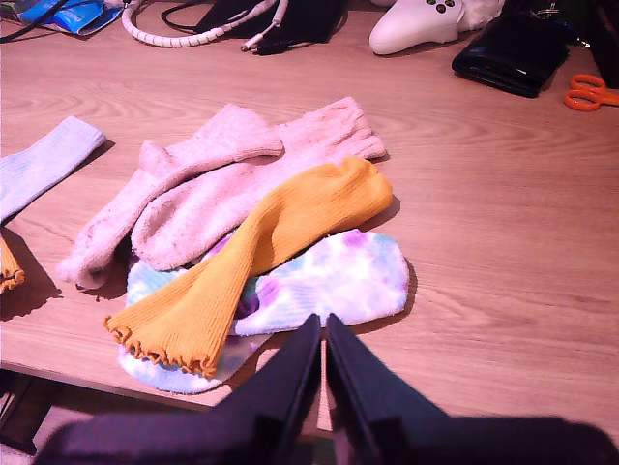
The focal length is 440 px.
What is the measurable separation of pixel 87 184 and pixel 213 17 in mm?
309

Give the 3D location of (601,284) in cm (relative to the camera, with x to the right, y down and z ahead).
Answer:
(19.4, 3.3, 29.9)

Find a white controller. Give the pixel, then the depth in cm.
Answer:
(426, 23), 48.1 cm

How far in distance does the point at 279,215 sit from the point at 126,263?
0.408 ft

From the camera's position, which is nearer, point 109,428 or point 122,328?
point 109,428

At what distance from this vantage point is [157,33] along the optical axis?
587 millimetres

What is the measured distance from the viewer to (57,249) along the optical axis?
0.359 m

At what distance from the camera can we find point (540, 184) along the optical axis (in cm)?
36.1

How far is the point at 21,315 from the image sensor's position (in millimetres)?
321

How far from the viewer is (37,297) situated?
33.0 cm

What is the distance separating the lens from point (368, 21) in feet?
1.842

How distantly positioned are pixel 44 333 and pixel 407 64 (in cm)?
43.3

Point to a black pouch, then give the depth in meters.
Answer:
[508, 53], 0.444 meters

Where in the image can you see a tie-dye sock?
(334, 281)

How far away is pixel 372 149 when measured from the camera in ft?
1.255

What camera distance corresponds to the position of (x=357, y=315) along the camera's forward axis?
0.274 metres

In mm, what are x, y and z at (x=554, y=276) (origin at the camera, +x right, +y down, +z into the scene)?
(166, 29, 306)

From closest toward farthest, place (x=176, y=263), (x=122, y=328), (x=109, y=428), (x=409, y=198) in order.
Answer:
(x=109, y=428)
(x=122, y=328)
(x=176, y=263)
(x=409, y=198)

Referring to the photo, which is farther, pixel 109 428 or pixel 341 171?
pixel 341 171

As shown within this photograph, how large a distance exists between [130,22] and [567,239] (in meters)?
0.585
